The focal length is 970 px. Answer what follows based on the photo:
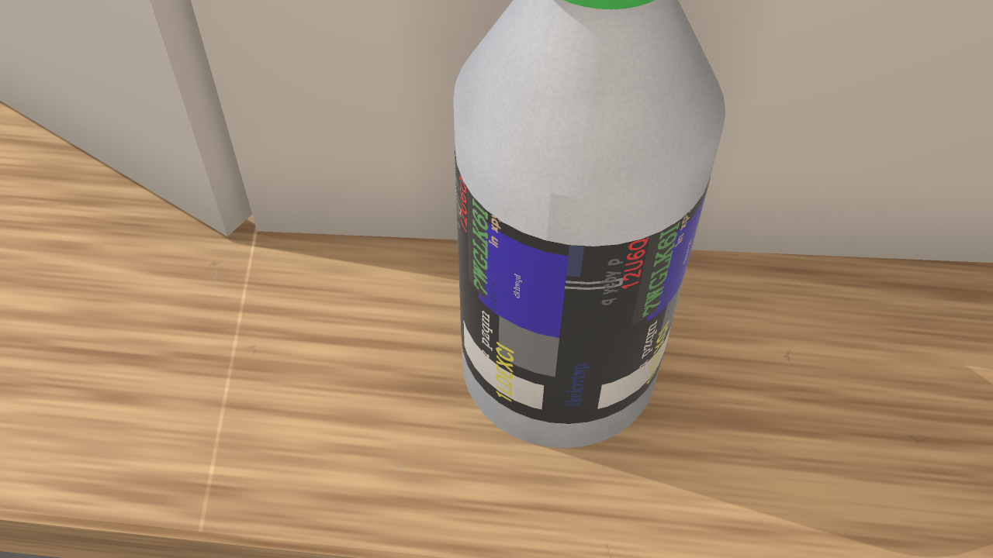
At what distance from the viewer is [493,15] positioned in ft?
0.862

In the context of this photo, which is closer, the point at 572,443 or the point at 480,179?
the point at 480,179

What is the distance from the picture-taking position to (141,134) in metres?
0.319

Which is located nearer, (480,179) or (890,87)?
(480,179)

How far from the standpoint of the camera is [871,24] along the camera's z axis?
0.850 feet

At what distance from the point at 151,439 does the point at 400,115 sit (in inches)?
4.82

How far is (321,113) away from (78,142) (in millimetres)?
118

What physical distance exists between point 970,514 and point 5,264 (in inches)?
12.40

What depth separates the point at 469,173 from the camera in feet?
0.720

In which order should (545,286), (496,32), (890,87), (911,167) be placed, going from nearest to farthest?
(496,32) < (545,286) < (890,87) < (911,167)

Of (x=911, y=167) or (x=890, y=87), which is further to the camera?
(x=911, y=167)

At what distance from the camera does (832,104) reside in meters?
0.282

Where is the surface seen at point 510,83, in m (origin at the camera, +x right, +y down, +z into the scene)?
(0.003, -0.040, 0.201)

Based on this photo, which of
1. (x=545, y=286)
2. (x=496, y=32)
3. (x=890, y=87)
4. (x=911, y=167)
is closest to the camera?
(x=496, y=32)

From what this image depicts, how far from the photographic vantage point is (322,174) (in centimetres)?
31.6

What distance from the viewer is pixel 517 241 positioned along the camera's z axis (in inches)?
8.67

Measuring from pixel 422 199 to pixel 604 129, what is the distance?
135mm

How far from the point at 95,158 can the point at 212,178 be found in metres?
0.075

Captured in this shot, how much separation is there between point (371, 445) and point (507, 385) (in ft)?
0.160

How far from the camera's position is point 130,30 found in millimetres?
275

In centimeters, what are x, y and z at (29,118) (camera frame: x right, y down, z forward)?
(-17.9, -6.1, 37.3)

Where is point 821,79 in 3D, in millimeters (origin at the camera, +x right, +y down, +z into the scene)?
(92, -56, 275)

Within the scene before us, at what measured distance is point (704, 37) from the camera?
26.5 centimetres
